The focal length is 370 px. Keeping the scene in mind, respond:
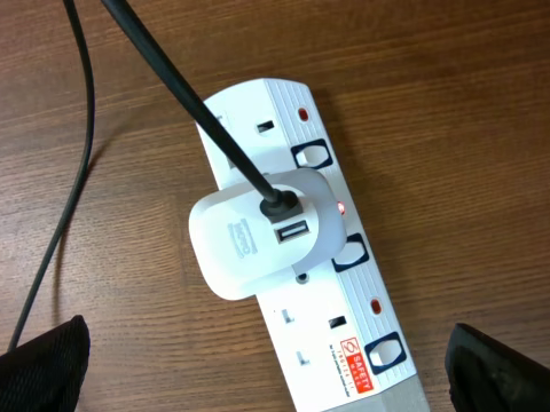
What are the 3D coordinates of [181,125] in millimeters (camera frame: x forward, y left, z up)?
(229, 58, 50)

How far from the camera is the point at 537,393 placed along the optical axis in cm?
6.5

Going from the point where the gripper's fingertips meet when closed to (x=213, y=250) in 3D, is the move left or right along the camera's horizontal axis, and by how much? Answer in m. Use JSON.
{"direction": "left", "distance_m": 0.025}

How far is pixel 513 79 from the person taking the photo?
21.6cm

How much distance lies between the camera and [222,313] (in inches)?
8.63

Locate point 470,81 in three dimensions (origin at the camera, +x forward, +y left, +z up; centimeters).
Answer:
(21.7, -11.4, 7.3)

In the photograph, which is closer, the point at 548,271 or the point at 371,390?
the point at 371,390

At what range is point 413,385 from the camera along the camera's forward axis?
7.29 inches

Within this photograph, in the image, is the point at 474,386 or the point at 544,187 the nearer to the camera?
the point at 474,386

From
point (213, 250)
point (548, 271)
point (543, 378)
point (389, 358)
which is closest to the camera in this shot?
point (543, 378)

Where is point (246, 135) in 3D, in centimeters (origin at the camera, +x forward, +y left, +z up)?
(20.1, 1.5, 3.8)

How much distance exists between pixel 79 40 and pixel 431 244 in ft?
0.83

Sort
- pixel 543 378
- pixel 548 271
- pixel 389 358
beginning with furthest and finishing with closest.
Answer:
pixel 548 271
pixel 389 358
pixel 543 378

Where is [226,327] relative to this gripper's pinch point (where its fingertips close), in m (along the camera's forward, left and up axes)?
(0.124, 0.027, -0.037)

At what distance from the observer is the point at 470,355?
8.5cm

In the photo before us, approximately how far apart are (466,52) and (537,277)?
0.14m

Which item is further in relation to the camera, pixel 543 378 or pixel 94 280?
pixel 94 280

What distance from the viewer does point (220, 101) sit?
0.665 ft

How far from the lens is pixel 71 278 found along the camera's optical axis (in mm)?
228

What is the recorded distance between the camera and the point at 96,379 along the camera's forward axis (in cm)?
22.2

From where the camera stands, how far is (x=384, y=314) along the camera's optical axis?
19.1cm

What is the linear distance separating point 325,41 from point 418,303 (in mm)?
164

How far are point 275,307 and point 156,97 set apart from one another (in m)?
0.15

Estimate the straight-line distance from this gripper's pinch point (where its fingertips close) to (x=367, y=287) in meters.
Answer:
0.11

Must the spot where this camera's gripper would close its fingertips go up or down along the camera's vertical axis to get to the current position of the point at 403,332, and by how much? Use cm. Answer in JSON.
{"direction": "down", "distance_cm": 3.7}

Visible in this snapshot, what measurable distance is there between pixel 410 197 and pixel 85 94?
212 millimetres

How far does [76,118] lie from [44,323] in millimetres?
131
